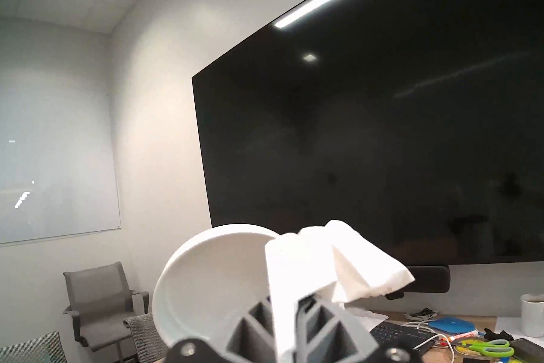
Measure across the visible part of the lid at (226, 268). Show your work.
Real size ~ 15.2 cm
Endpoints: (154, 322), (275, 232)
Apparent size = sqrt((275 - 154)**2 + (322 - 232)**2) = 151 px
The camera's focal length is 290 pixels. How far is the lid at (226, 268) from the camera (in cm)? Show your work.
Depth = focal length * real size / apparent size = 290 * 15.2 / 151 = 29.2 cm
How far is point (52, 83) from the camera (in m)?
2.063
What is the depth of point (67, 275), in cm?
196.8
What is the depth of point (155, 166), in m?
1.973
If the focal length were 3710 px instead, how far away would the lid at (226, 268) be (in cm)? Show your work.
Depth = focal length * real size / apparent size = 3710 * 15.2 / 151 = 373.5 cm
